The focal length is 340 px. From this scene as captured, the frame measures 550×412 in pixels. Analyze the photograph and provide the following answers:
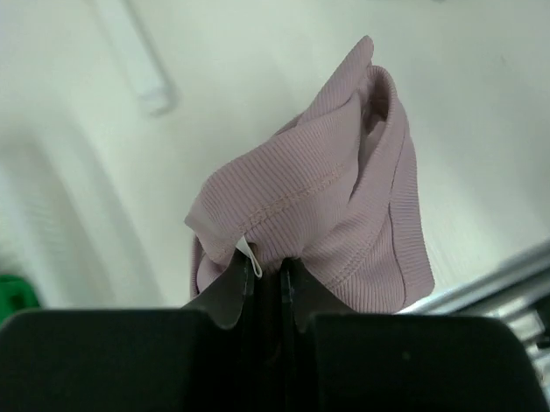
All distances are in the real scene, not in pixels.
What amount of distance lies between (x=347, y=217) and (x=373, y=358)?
0.102m

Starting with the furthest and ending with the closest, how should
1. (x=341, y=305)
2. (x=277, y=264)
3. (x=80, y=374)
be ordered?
1. (x=277, y=264)
2. (x=341, y=305)
3. (x=80, y=374)

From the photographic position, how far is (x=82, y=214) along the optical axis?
364mm

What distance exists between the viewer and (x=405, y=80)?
0.351m

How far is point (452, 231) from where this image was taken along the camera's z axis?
0.341m

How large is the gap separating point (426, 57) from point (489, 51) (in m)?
0.064

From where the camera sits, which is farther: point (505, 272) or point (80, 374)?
point (505, 272)

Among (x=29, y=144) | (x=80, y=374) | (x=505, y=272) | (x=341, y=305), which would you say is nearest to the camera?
(x=80, y=374)

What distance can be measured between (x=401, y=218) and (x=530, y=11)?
348mm

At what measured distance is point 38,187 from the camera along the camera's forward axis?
1.207 feet

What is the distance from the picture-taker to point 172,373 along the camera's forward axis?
39 millimetres

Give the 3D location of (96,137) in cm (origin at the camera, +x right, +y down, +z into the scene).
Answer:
(-19.2, -7.4, 36.7)

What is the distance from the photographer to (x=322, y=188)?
4.72 inches

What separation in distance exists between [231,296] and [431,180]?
12.30 inches

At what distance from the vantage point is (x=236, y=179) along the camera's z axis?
4.44 inches

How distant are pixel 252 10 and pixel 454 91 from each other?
0.227 metres

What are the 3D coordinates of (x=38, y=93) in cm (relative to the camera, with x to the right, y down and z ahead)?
(-25.9, -12.4, 37.3)

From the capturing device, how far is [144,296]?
356mm

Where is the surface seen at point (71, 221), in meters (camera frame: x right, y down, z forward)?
(-0.218, 0.017, 0.364)

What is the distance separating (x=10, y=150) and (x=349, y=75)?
15.56 inches

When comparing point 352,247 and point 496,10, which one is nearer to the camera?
point 352,247

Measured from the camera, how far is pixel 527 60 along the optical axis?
0.345 meters
